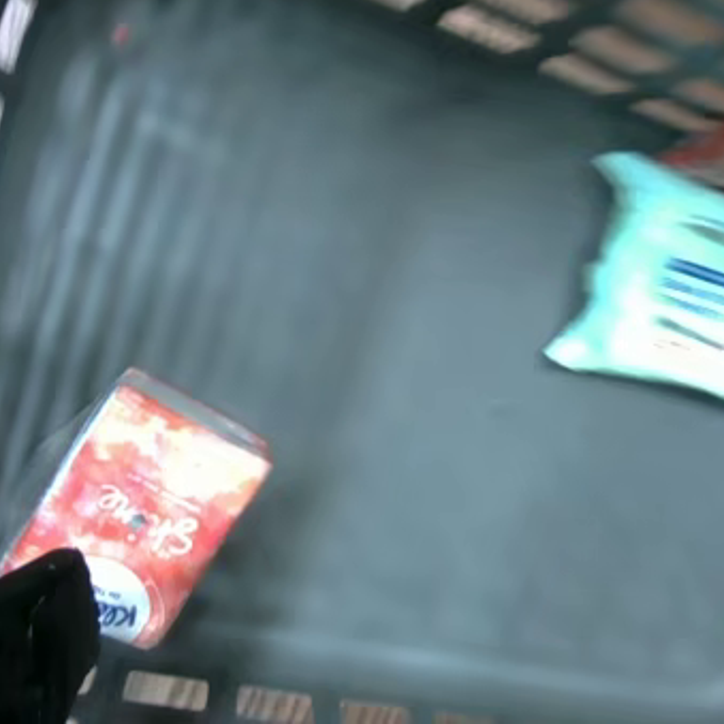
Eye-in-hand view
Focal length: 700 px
<question>would the gripper's fingertips end up beyond the red carton at 163,468 after going 5 cm forward? Reply YES or NO.</question>
<answer>NO</answer>
<question>What direction should the gripper shift laterally to get closer to the red carton at 163,468?</question>
<answer>left</answer>
